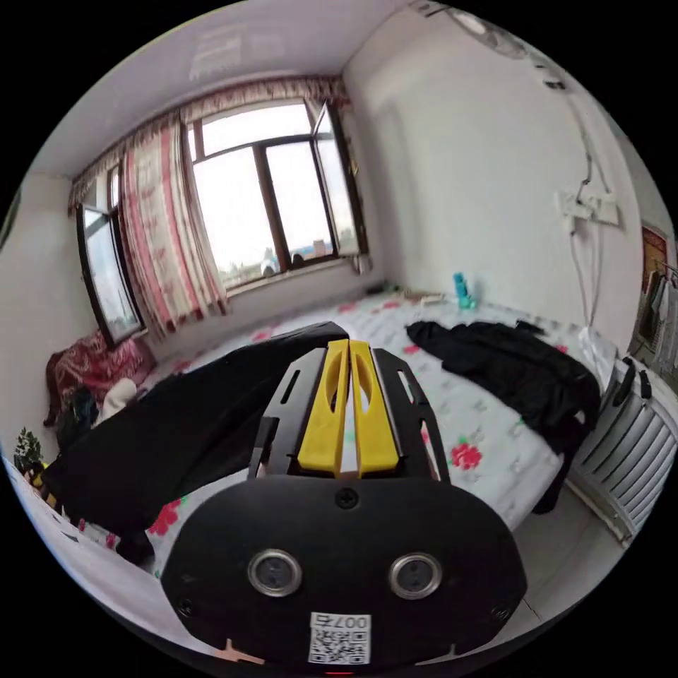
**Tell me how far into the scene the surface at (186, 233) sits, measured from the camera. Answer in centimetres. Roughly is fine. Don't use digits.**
One hundred thirty-seven centimetres.

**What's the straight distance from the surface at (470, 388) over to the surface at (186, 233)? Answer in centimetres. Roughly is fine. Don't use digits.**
Two hundred thirty-six centimetres.

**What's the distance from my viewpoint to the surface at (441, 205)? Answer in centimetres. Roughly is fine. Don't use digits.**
One hundred ten centimetres.

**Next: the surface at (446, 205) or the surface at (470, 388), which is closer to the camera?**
The surface at (470, 388).

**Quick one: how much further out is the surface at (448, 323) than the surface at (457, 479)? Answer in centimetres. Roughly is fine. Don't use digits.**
Seventy centimetres.

